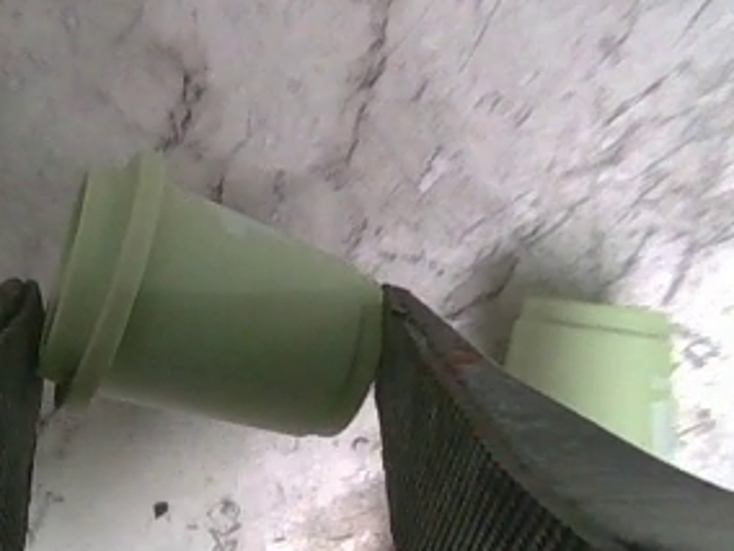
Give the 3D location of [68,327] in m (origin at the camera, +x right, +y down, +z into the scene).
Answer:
(-0.037, 0.006, 0.122)

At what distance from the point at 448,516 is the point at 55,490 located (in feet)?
0.333

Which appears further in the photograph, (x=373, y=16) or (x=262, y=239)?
(x=373, y=16)

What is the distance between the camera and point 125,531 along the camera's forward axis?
0.187 meters

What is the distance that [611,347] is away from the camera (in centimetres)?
16.6

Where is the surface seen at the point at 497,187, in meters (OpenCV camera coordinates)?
(0.023, -0.016, 0.185)

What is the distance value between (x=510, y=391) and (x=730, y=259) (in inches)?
3.99

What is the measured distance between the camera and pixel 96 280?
0.122 m

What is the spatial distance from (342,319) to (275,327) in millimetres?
10

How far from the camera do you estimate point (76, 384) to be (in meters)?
0.123

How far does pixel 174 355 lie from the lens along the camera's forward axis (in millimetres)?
129

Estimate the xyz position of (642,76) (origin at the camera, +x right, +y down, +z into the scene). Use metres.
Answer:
(0.048, -0.036, 0.185)

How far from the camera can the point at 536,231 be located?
187mm

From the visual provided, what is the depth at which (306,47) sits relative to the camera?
17.7 cm

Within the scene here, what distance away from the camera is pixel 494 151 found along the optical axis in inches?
7.25

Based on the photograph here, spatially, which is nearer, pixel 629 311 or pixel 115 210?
pixel 115 210

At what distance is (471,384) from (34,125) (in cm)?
10.2

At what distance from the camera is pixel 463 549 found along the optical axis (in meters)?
0.102
